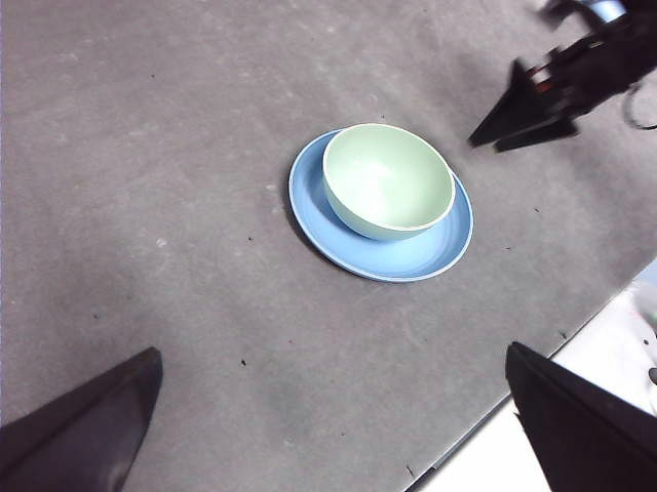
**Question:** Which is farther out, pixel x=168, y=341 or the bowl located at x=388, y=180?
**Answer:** the bowl located at x=388, y=180

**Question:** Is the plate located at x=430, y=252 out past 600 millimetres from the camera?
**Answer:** no

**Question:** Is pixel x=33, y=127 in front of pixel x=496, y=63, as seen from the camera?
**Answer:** yes

